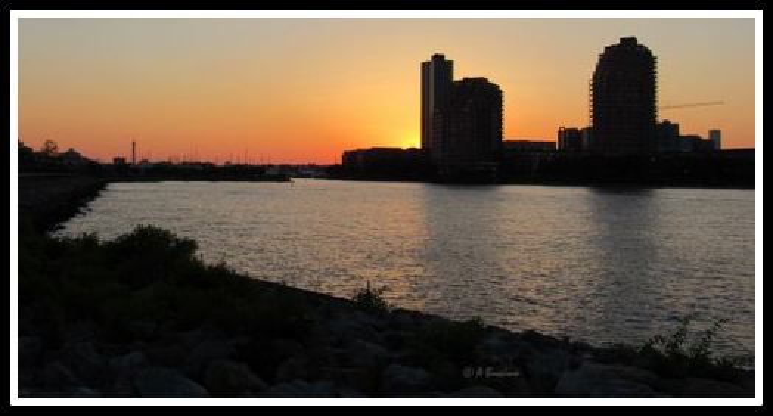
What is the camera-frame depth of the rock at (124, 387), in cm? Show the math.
Opposite edges: (108, 390), (136, 390)
Physical size parallel to the image plane ~ 29.1 cm
Size in the image = 136 - 108 = 28 px
Focal length ~ 820 px
Depth = focal length * physical size / size in the image = 820 * 29.1 / 28 = 852.2 cm
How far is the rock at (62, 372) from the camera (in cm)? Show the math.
Opposite edges: (44, 377), (76, 377)
Physical size parallel to the image plane ~ 34.7 cm
Size in the image = 76 - 44 = 32 px
Depth = focal length * physical size / size in the image = 820 * 34.7 / 32 = 889.2 cm
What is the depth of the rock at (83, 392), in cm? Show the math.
Opposite edges: (69, 392), (100, 392)
Physical size parallel to the image plane ~ 30.5 cm
Size in the image = 100 - 69 = 31 px
Depth = focal length * physical size / size in the image = 820 * 30.5 / 31 = 806.8 cm
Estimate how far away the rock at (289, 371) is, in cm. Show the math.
Opposite edges: (276, 370), (306, 370)
Physical size parallel to the image plane ~ 35.8 cm
Size in the image = 306 - 276 = 30 px
Depth = focal length * physical size / size in the image = 820 * 35.8 / 30 = 978.5 cm
